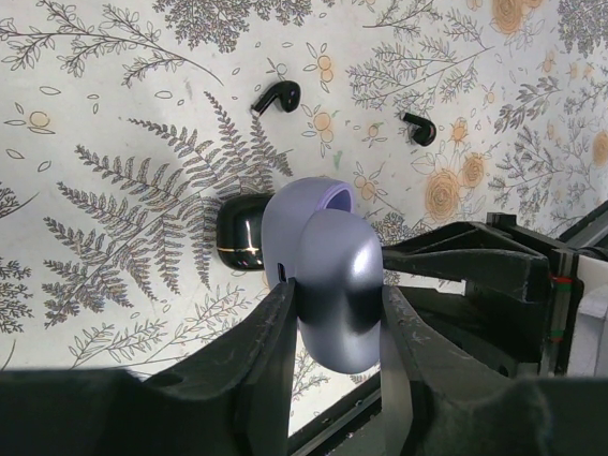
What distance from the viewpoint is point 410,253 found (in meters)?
0.27

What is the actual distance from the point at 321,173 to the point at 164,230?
0.11 meters

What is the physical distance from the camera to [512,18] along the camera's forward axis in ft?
1.26

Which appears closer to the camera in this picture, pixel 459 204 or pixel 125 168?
pixel 125 168

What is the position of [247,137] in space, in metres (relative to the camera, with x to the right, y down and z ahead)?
(-0.033, -0.053, 0.277)

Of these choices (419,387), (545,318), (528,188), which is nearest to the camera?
(419,387)

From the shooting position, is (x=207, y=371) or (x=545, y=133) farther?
(x=545, y=133)

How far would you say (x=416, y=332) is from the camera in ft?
0.33

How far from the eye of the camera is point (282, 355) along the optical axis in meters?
0.10

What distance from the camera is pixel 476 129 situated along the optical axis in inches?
14.95

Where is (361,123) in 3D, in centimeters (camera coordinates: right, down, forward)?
(4.1, -7.2, 31.8)

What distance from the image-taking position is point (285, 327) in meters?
0.11

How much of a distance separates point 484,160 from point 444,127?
0.06 meters

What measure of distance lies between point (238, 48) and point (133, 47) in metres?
0.06

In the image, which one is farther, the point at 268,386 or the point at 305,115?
the point at 305,115

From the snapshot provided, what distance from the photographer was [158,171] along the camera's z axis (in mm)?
254

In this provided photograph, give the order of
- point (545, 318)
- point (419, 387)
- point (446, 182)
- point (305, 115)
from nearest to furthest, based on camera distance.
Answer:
point (419, 387) < point (545, 318) < point (305, 115) < point (446, 182)

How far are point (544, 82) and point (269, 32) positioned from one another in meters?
0.29

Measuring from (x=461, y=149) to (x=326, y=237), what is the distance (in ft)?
0.91

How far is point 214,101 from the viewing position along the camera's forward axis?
26.4 centimetres

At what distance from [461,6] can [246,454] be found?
376 millimetres

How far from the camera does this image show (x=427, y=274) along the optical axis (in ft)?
0.84

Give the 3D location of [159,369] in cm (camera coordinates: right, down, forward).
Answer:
(-8.2, 8.1, 26.9)
